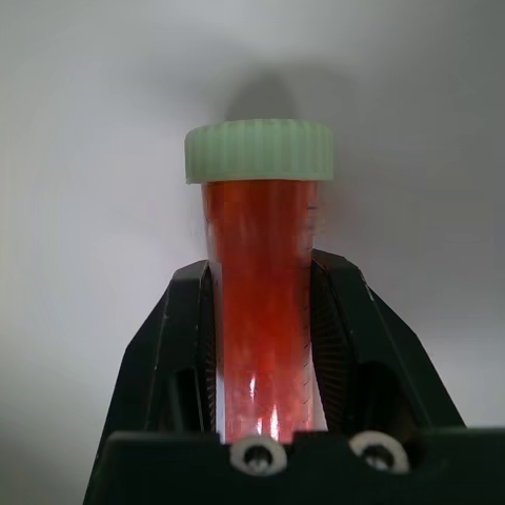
<question>What length does the green cap @ <248, 149> have?
Options: 5.5 centimetres | 3.0 centimetres</question>
<answer>3.0 centimetres</answer>
<question>Does the green cap @ <248, 149> fit in 2.6 centimetres of space side to side?
Options: Yes | No</question>
<answer>Yes</answer>
